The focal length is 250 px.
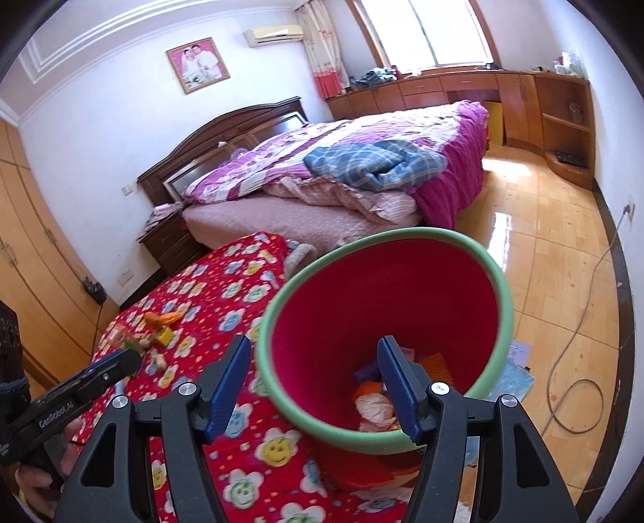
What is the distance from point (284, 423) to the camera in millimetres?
186

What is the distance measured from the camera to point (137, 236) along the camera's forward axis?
1.89 m

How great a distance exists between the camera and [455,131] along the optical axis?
814mm

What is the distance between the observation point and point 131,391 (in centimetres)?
27.9

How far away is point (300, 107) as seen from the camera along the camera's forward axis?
8.554 ft

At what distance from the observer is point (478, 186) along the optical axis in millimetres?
892

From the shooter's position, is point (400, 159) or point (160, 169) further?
point (160, 169)

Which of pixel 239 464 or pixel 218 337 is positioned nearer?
pixel 239 464

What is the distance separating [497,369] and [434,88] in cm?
283.2

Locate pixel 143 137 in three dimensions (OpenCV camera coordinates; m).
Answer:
(-1.635, -1.301, 1.657)

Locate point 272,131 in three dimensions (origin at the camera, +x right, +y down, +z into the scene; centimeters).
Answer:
(-49.7, -161.9, 243.4)

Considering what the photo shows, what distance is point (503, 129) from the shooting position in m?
1.61

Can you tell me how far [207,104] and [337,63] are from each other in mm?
1848

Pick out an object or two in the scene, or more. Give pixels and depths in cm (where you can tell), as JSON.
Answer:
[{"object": "red flowered table", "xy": [226, 290], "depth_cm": 39.1}, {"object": "cable", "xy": [555, 366]}]

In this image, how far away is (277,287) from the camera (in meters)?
0.37

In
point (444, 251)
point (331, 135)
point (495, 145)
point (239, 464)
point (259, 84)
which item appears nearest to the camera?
point (239, 464)

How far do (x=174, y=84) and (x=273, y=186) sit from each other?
208.2 cm

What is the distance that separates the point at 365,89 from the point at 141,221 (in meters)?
2.88
